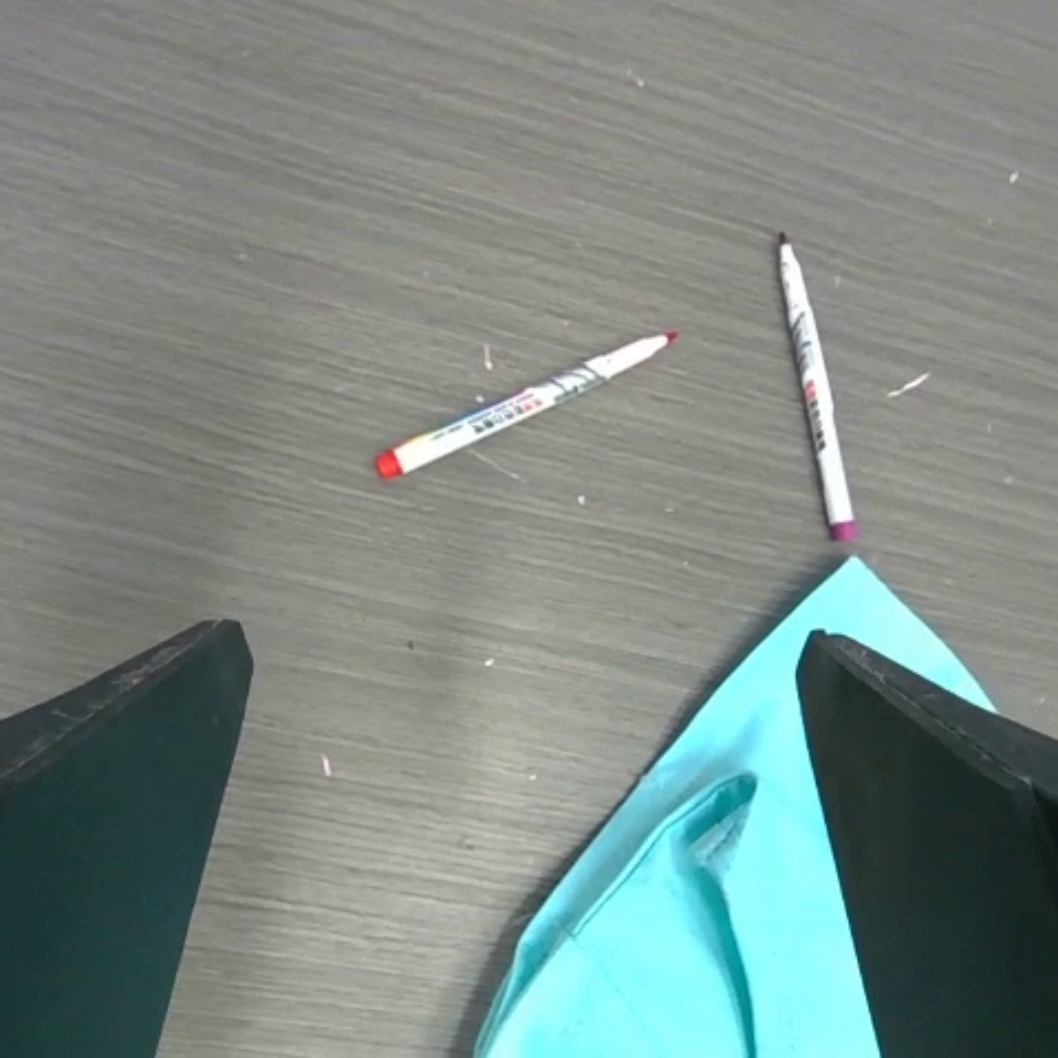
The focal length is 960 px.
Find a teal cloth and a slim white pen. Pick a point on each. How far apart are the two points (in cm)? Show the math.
Teal cloth: at (686, 957), depth ~ 32.4 cm
Slim white pen: at (803, 329), depth ~ 40.0 cm
Gap across the image ~ 23.9 cm
Depth gap = 40.0 - 32.4 = 7.6 cm
Distance = sqrt(gap across the image**2 + depth gap**2) = sqrt(23.9**2 + 7.6**2) = 25.1 cm
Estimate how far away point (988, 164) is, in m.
0.441
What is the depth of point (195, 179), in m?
0.362
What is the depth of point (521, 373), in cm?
37.8
